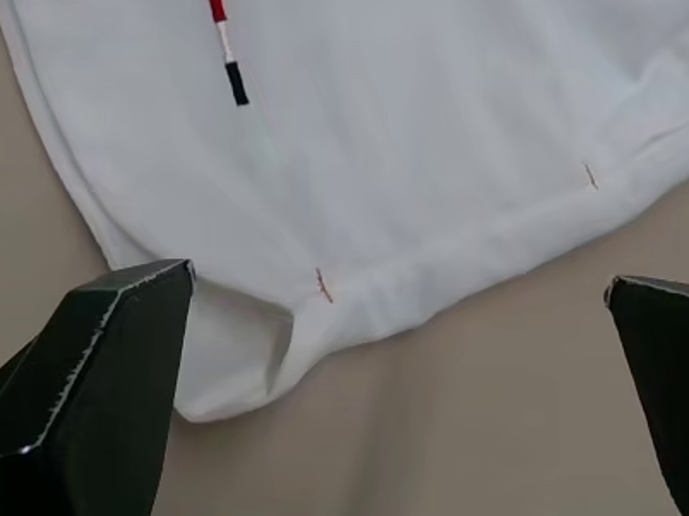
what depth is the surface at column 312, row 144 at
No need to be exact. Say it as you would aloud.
nineteen centimetres
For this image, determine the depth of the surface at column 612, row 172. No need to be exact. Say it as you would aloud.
twenty-four centimetres
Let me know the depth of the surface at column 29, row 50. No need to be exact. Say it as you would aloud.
fifteen centimetres
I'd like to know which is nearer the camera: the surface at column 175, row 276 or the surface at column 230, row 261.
the surface at column 175, row 276
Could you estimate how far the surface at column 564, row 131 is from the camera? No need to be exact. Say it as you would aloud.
twenty-three centimetres
